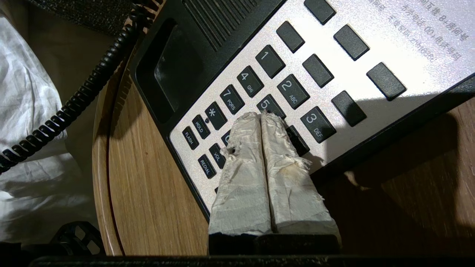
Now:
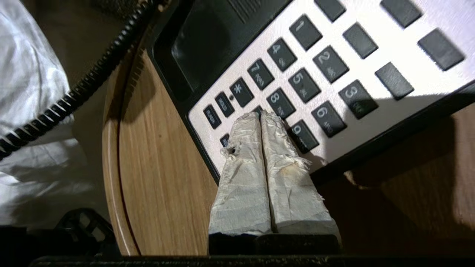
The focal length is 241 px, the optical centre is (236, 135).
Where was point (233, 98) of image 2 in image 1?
[209, 121]
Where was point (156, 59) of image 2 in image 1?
[139, 83]
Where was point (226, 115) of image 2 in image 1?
[203, 137]
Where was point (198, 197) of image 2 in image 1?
[183, 213]
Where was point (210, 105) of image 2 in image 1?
[188, 127]
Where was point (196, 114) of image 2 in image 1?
[176, 135]
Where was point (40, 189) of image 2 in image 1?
[35, 204]
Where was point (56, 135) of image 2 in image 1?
[50, 150]
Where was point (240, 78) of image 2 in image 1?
[214, 102]
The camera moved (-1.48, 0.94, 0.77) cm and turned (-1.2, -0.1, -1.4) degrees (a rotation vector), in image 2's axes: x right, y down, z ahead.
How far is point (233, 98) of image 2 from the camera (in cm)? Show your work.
Match in image 1: (209, 121)
Lens distortion: small
Corrected for the turn = (209, 121) rotated by (1.2, 0.1, 1.4) degrees = (210, 115)
Parallax in x = 210 - 233 = -23 px
Pixels from centre = 210 - 236 = -26 px
Depth = (focal length * move right - pixels from centre * move ahead) / parallax = (241 * (-1.48) - (-26) * 0.77) / (-23) = (-356.68 - (-20.02)) / (-23) = -336.66 / (-23) = 14.6 cm
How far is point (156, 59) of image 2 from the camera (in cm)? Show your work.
Match in image 1: (139, 83)
Lens distortion: small
Corrected for the turn = (139, 83) rotated by (1.2, 0.1, 1.4) degrees = (140, 75)
Parallax in x = 140 - 156 = -16 px
Pixels from centre = 140 - 236 = -96 px
Depth = (focal length * move right - pixels from centre * move ahead) / parallax = (241 * (-1.48) - (-96) * 0.77) / (-16) = (-356.68 - (-73.92)) / (-16) = -282.76 / (-16) = 17.7 cm
